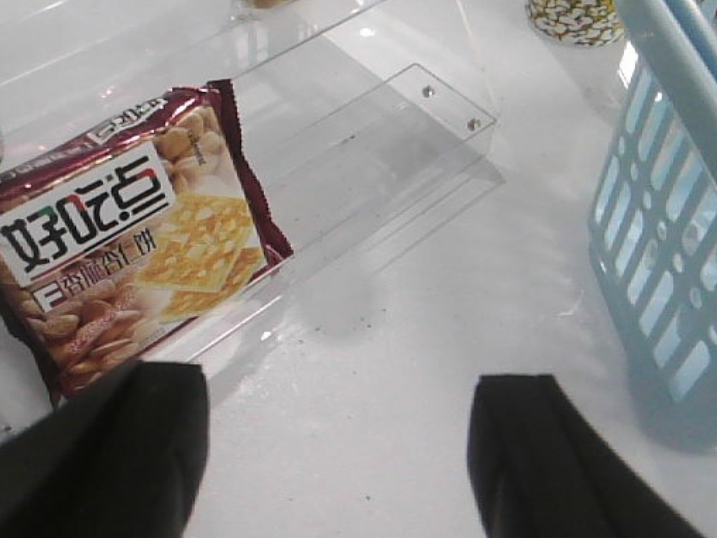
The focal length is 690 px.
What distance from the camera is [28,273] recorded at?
30.2 cm

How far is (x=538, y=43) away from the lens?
0.557m

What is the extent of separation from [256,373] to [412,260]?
12.0 cm

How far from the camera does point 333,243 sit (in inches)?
17.23

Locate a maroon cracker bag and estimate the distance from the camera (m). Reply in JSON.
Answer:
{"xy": [116, 239], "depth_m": 0.321}

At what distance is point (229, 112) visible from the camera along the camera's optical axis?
339 mm

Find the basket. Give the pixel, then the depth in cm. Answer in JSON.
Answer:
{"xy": [703, 218], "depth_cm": 29.8}

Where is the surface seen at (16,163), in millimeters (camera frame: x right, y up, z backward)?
(-151, 47, -305)

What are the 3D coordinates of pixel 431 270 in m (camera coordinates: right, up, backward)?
(0.045, -0.001, -0.429)

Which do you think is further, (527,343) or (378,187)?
(378,187)

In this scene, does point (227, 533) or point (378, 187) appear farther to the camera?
point (378, 187)

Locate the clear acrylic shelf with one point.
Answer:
[378,132]

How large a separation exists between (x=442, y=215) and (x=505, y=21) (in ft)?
0.714

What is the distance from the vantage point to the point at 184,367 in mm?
112

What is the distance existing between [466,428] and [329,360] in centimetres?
8.3

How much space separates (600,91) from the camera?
20.69 inches

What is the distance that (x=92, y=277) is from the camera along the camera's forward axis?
32.1 cm

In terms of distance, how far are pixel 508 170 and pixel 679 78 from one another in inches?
8.50

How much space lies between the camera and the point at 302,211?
451 mm

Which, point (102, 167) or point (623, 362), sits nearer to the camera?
point (102, 167)
